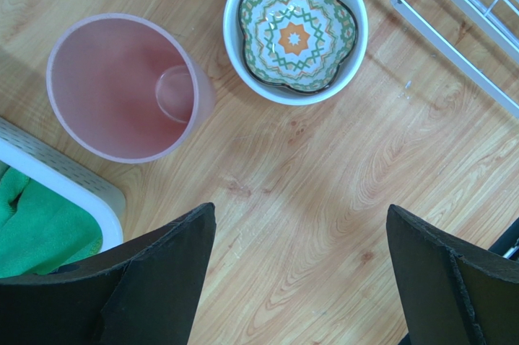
If you kept only the pixel columns with index above width / 2, would the frosted pink tumbler still be visible?
Answer: no
If the robot shifts sideways to the camera's left, does it go away from or toward the frosted pink tumbler?
Answer: toward
